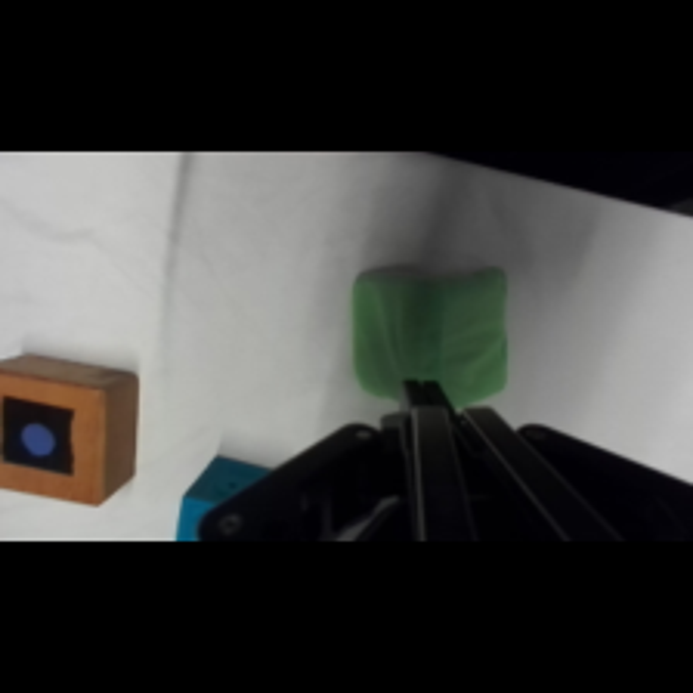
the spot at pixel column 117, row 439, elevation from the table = 2.0 cm
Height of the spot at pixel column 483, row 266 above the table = 0.0 cm
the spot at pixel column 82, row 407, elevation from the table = 3.5 cm
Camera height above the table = 25.5 cm
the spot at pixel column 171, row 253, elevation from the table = 0.0 cm
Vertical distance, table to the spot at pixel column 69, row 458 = 3.5 cm
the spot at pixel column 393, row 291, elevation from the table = 3.2 cm
